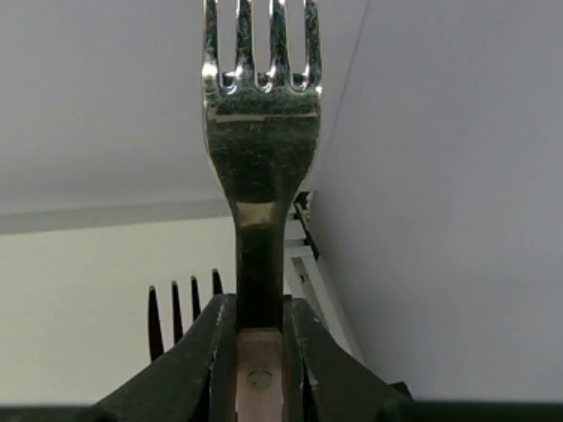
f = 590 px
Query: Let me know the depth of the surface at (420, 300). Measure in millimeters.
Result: Looks like 375 mm.
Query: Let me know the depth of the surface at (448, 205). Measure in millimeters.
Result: Looks like 344 mm.
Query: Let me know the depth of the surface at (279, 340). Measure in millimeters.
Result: Looks like 126 mm.
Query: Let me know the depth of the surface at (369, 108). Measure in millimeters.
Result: Looks like 419 mm.
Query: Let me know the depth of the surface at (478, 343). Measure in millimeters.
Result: Looks like 324 mm.
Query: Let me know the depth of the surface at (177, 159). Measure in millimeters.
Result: Looks like 454 mm.
